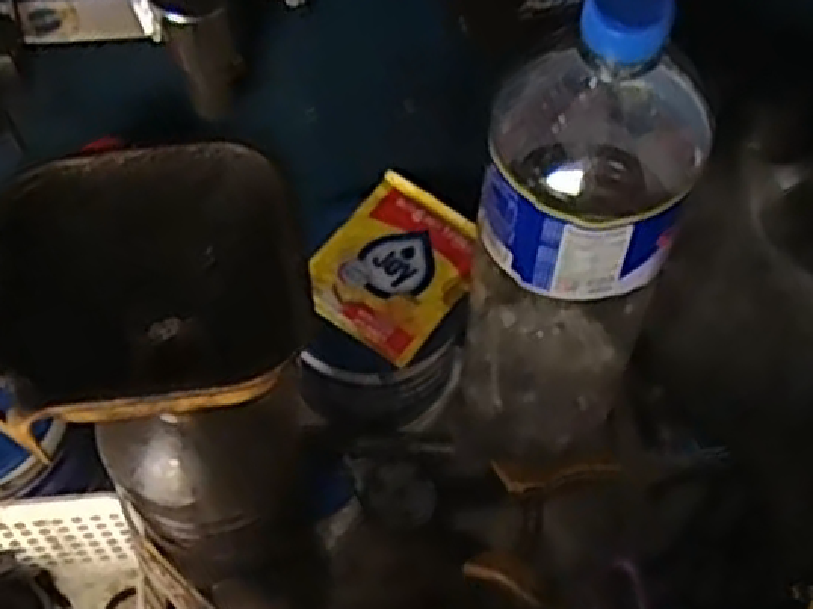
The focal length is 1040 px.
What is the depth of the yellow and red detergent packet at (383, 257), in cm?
55.8
